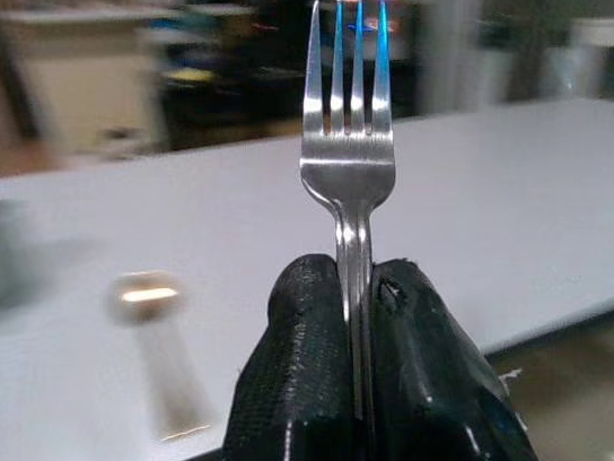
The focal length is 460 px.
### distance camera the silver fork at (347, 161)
around 119 mm

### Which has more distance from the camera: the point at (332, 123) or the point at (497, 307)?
the point at (497, 307)

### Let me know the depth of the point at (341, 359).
around 65 mm

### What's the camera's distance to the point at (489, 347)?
around 352 mm

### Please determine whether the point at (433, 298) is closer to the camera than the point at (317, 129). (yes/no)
yes

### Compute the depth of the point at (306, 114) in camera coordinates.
around 126 mm

